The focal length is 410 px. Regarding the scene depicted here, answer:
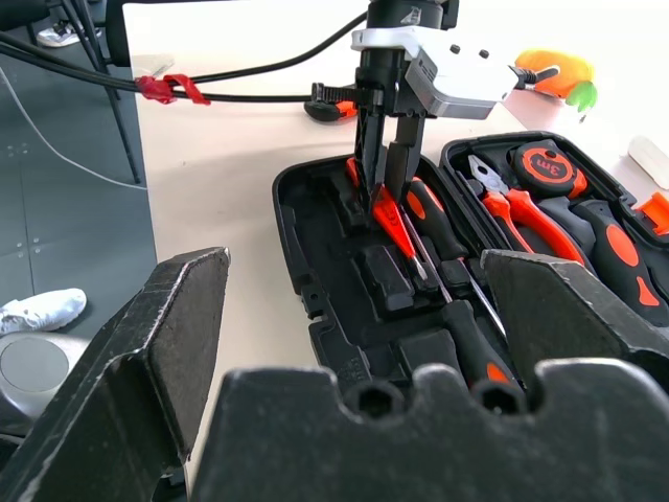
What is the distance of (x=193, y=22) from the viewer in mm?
490

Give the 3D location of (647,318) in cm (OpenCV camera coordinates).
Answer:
(20.8, 4.5, 26.9)

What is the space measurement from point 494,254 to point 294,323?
0.18 m

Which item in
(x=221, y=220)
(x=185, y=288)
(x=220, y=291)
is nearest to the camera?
(x=185, y=288)

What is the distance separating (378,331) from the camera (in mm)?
262

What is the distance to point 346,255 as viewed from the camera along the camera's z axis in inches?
11.81

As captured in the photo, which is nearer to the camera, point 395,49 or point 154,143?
point 395,49

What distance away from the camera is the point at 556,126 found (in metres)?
0.43

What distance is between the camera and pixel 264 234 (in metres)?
0.30

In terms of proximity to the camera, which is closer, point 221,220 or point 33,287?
point 221,220

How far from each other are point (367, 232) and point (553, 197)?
0.529ft

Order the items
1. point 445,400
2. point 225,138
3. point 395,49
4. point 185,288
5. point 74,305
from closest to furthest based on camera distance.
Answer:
1. point 445,400
2. point 185,288
3. point 395,49
4. point 225,138
5. point 74,305

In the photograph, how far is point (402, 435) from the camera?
0.04 m

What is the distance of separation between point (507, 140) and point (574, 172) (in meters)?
0.06

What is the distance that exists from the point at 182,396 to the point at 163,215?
26.7 cm

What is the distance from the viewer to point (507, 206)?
313mm

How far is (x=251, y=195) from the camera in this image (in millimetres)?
327

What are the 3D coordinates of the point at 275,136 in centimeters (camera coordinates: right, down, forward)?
(-4.9, -10.3, 37.5)

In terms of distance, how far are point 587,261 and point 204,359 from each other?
0.30 meters

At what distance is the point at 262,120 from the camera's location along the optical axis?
0.39 m

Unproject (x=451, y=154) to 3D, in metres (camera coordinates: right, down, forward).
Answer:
(0.103, -0.082, 0.352)

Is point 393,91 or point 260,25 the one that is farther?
point 260,25

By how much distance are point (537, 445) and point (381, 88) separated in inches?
9.12
